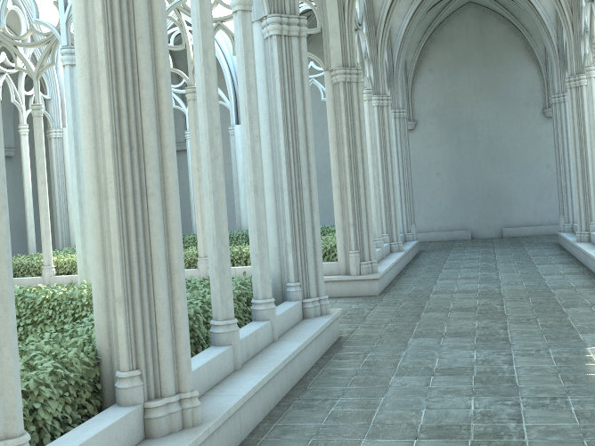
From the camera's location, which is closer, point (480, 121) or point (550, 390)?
point (550, 390)

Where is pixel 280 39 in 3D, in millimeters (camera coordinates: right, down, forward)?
(-211, -2234, 9536)

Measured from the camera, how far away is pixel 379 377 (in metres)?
7.87

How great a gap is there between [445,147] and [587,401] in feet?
66.6

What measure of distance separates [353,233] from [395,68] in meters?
9.13

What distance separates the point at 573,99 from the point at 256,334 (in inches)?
493

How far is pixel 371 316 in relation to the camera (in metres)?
11.7

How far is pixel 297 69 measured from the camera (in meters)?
9.66

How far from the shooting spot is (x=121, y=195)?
5.10 m

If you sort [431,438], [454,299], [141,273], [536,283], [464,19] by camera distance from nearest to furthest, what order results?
[141,273]
[431,438]
[454,299]
[536,283]
[464,19]

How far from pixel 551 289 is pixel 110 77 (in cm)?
993

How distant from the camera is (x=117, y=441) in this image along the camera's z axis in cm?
478

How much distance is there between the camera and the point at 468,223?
2628cm

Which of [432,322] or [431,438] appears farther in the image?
[432,322]

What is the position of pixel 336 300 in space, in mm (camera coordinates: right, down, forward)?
(667, 1332, 13692)

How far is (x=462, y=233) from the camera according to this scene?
26.2 metres

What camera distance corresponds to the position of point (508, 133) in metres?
25.8

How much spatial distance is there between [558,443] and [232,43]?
427 inches

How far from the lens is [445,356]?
8641 mm

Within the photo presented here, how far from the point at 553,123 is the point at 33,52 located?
45.5 feet

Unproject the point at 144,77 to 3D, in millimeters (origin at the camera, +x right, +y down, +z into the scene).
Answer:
(-1015, -971, 5201)

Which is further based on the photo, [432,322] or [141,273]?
[432,322]

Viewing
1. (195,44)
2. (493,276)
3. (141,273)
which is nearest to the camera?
(141,273)
